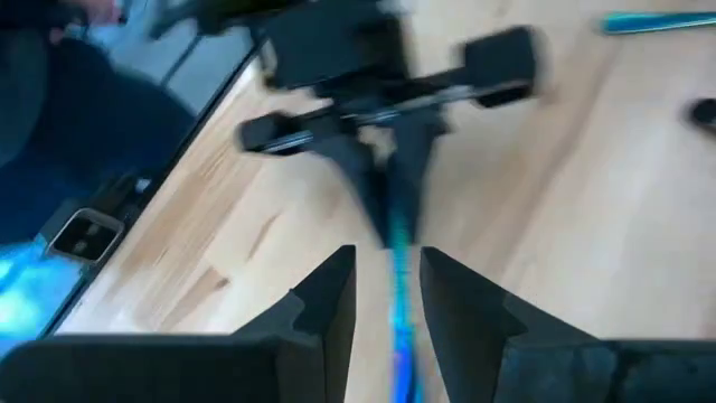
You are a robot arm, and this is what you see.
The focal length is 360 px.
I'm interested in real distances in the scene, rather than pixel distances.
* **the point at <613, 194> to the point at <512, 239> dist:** 3 inches
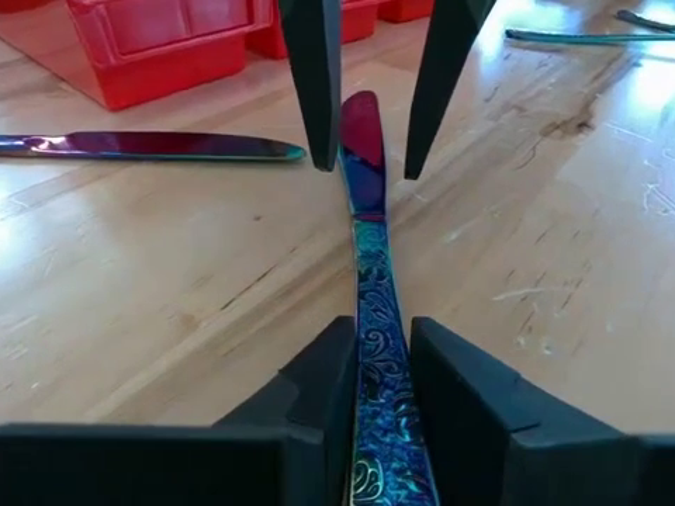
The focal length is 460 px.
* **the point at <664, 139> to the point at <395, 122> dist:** 4 inches
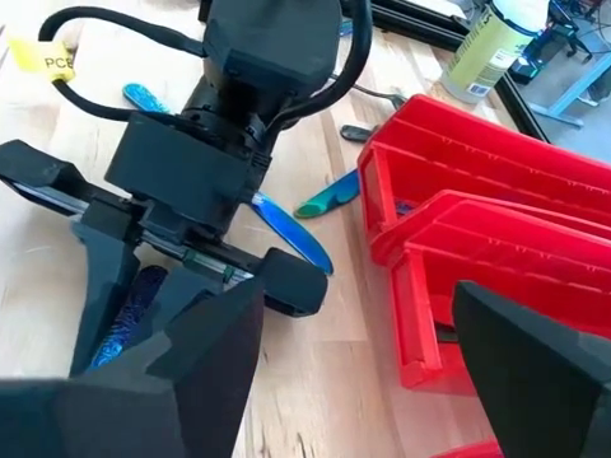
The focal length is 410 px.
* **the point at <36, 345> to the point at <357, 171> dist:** 11 inches
